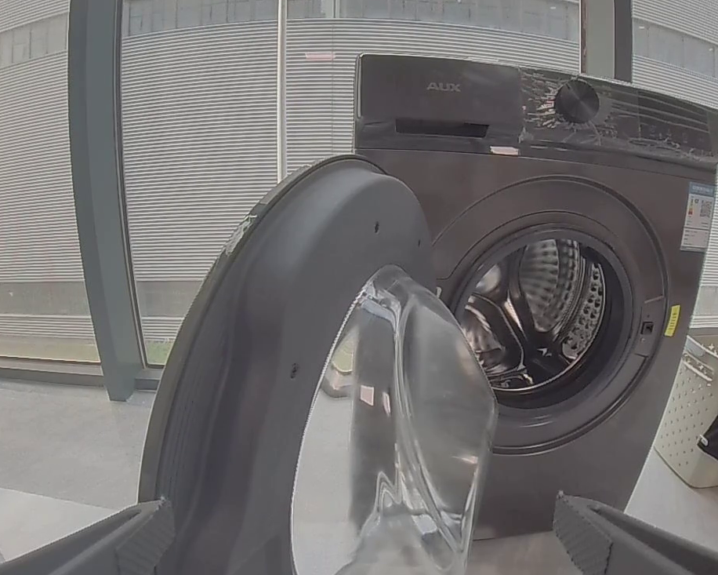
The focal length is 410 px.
[request] Say the depth of the point at (x=93, y=124). Use cm. Tell me briefly.
[reply] 96.2 cm or so.
[request] What's the z-distance of the point at (x=232, y=382) from the camera (cm)? Tell me briefly.
[reply] 17.8 cm or so.
[request] From where the camera stands, is the point at (x=94, y=496) or the point at (x=214, y=201) closer? Tell me briefly.
[reply] The point at (x=94, y=496), by the look of it.
